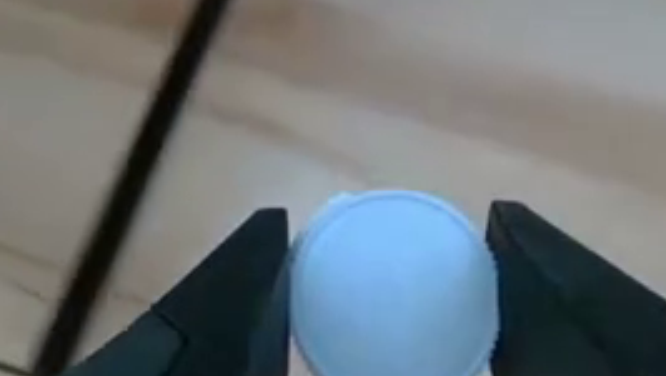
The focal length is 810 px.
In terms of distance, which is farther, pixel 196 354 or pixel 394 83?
pixel 394 83

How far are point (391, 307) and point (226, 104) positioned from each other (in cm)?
17.0

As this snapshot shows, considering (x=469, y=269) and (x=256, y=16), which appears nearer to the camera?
(x=469, y=269)

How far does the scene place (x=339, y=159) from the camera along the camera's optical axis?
25.1cm

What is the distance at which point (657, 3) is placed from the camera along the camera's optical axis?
261 millimetres

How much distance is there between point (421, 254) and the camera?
0.100m

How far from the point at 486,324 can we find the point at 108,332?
0.164 meters

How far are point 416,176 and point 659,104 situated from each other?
7.8 cm

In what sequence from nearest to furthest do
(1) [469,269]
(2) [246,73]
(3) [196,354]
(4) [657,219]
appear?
(3) [196,354] < (1) [469,269] < (4) [657,219] < (2) [246,73]

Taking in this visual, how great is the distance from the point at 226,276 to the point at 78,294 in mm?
172

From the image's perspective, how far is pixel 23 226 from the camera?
249mm

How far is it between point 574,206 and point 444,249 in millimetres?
153

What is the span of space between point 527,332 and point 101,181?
0.190 m

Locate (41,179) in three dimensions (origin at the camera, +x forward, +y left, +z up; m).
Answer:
(0.254, 0.092, 0.003)

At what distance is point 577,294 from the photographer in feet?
0.264

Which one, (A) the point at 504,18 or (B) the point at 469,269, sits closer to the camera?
(B) the point at 469,269

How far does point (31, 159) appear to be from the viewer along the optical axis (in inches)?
10.08

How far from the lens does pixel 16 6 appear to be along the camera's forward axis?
0.901ft

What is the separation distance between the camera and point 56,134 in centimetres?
25.8

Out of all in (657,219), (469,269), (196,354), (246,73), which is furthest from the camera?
(246,73)

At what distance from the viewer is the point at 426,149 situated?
0.820 ft

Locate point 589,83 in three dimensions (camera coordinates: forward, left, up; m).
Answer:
(0.254, -0.079, 0.033)

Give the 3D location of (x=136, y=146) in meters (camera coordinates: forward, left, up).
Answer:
(0.256, 0.062, 0.013)
